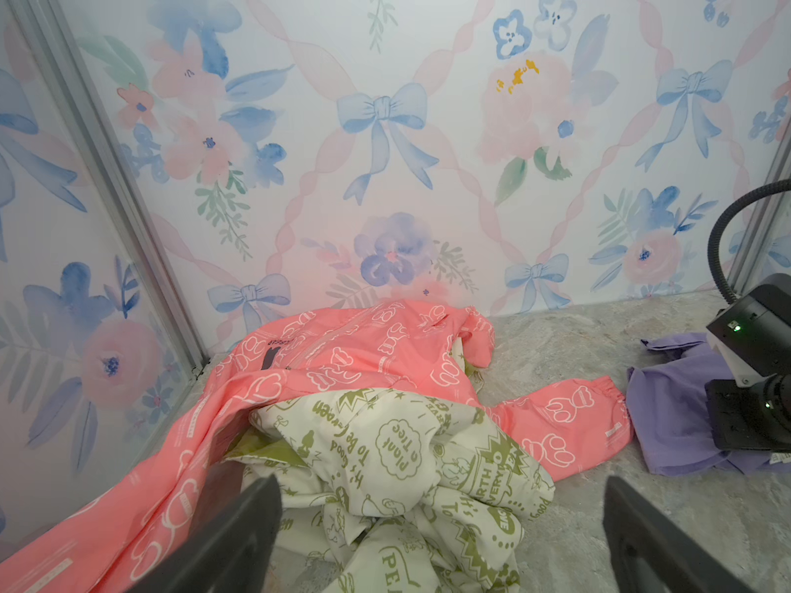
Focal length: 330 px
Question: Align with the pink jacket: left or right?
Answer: left

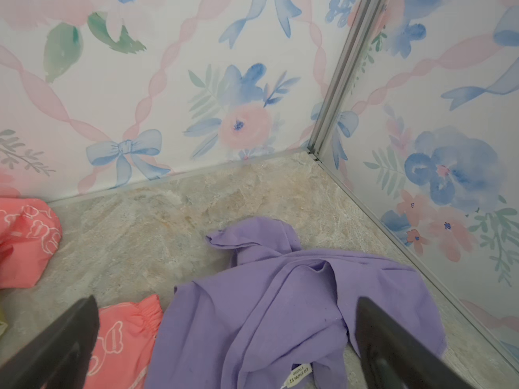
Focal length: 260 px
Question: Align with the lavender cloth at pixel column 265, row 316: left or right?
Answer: right

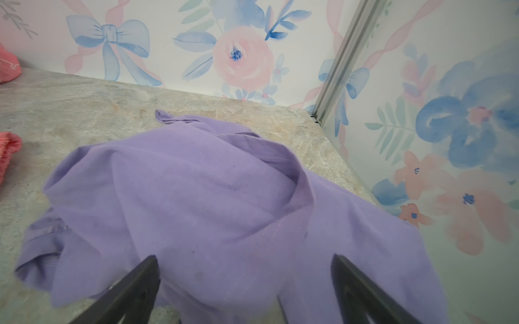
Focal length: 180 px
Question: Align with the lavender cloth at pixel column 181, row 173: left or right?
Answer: left

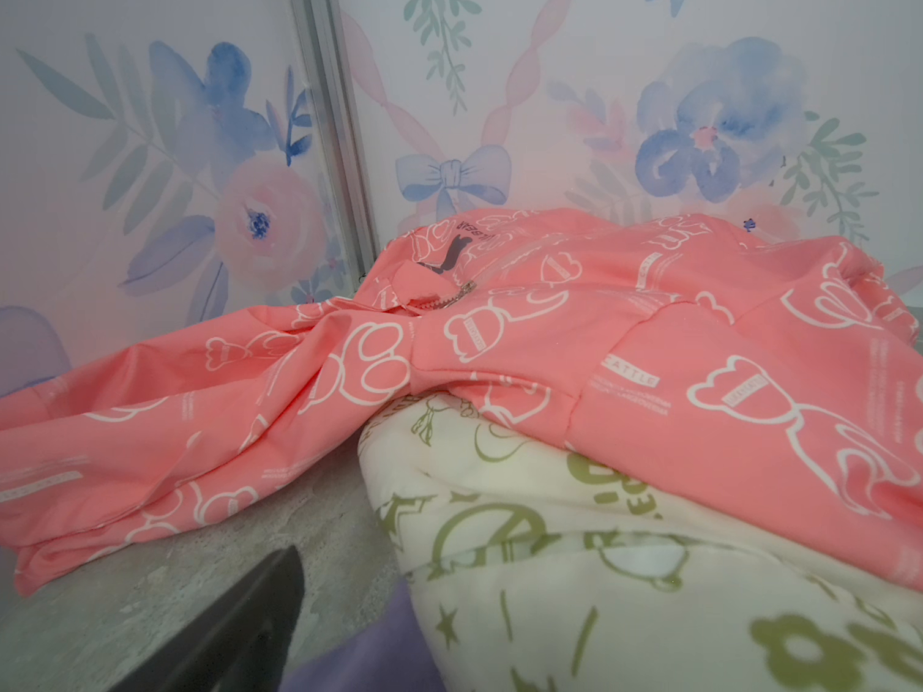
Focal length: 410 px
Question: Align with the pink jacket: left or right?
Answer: right

